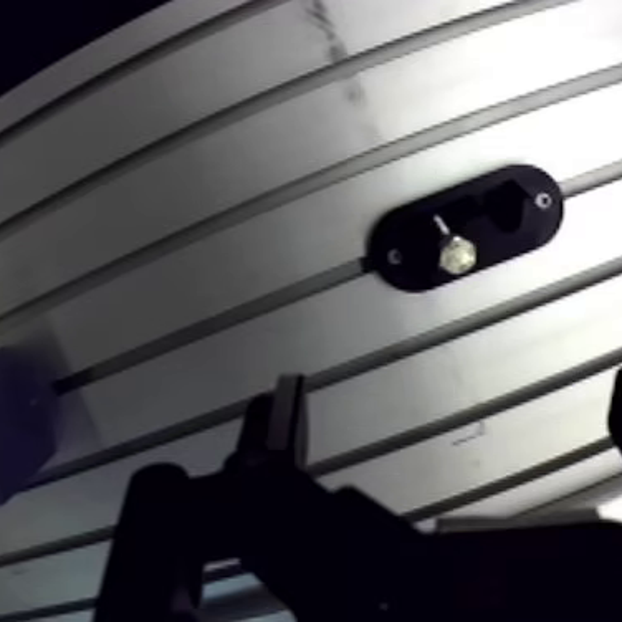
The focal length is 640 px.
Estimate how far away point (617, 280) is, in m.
0.330
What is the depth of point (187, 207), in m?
0.328
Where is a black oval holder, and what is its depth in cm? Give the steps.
Pixel: (406, 262)
Endpoints: (365, 266), (563, 191)
Size in pixels = √((563 - 365)² + (266 - 191)²) = 212 px
Physical size ≈ 11.0 cm
Depth = focal length · physical size / size in pixels = 640 · 11.0 / 212 = 33.2 cm
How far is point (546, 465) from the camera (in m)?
0.361
